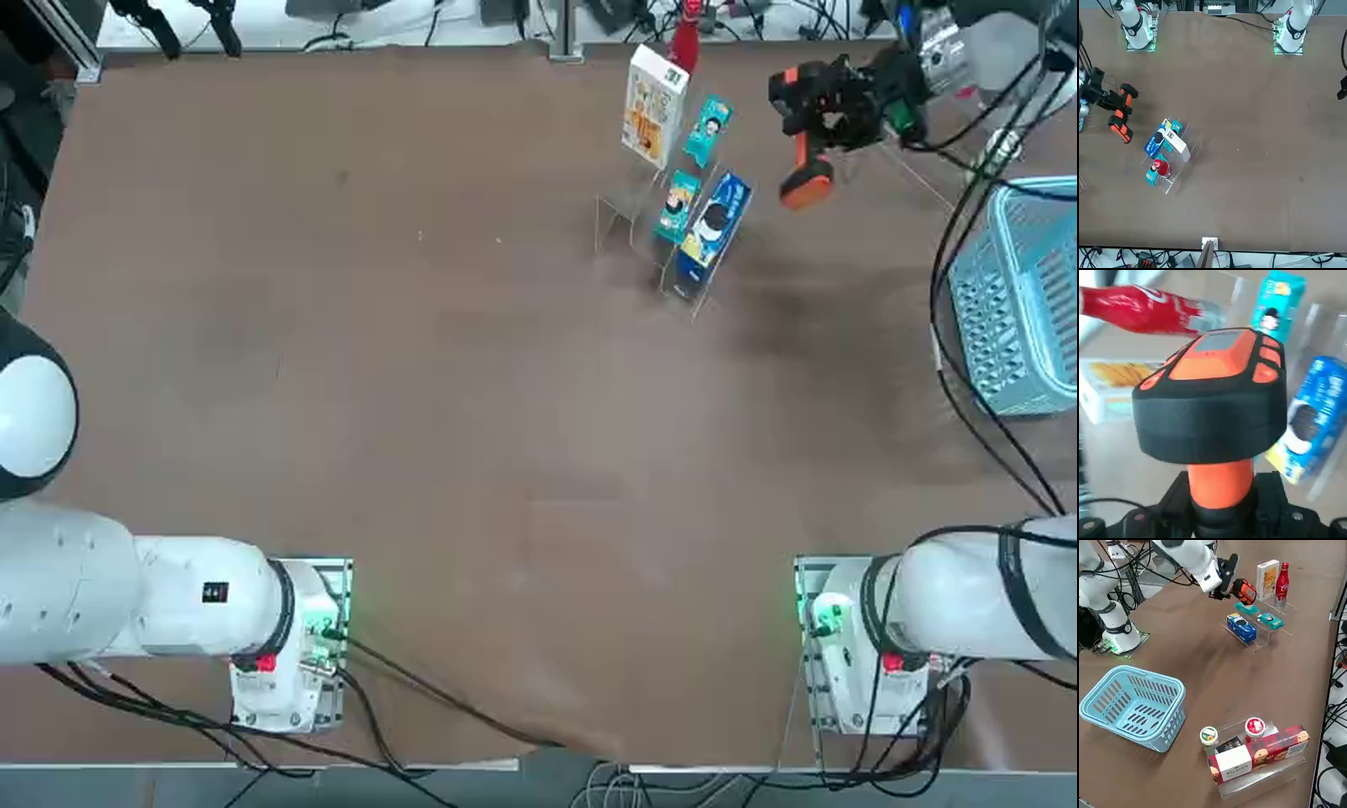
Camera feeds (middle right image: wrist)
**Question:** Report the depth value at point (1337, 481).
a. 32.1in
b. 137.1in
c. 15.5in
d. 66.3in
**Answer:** c

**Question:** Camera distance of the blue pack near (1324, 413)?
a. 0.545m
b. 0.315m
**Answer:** b

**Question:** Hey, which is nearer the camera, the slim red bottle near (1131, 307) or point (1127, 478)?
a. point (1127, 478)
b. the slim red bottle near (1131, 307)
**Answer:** b

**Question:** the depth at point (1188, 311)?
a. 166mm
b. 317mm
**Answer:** b

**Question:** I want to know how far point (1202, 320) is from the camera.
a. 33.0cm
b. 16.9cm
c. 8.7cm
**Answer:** a

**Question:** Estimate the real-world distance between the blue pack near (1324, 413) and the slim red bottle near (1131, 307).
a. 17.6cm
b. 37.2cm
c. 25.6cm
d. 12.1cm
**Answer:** c

